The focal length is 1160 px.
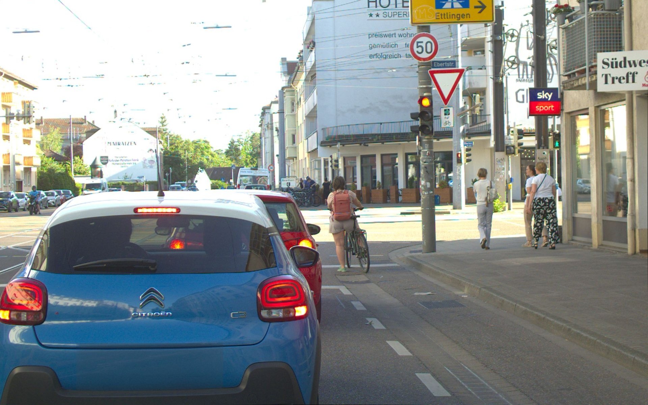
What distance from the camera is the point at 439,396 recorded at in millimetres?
8404

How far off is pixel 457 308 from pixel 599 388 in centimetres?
574

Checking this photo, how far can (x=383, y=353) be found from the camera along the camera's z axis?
10615 mm

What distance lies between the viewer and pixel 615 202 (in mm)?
20931

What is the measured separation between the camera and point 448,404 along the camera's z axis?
26.6 ft

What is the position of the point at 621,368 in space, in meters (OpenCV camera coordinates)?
(2.43, 1.37, 9.37)

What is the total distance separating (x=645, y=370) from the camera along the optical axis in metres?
8.91

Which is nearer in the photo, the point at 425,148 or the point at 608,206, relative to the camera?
the point at 608,206

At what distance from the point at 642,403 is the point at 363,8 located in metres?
67.2

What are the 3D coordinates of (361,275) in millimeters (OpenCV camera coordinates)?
(690, 1316, 19828)

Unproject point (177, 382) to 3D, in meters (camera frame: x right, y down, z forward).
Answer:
(-0.70, 0.88, 5.55)

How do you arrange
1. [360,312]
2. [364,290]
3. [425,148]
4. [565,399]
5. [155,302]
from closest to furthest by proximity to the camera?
[155,302], [565,399], [360,312], [364,290], [425,148]

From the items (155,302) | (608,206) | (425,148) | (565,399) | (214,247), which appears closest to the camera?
(155,302)

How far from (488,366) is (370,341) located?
6.00 ft

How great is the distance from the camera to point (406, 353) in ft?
34.8

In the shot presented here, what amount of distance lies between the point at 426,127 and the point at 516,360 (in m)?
64.7

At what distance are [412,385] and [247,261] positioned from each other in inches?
139

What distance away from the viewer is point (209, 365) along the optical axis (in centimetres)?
548

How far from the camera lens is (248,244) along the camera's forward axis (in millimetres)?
5743

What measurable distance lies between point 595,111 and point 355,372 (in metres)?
13.8

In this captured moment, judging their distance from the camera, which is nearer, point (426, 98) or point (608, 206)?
point (608, 206)

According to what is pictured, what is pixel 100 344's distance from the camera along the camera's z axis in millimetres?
5538

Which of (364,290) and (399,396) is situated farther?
(364,290)
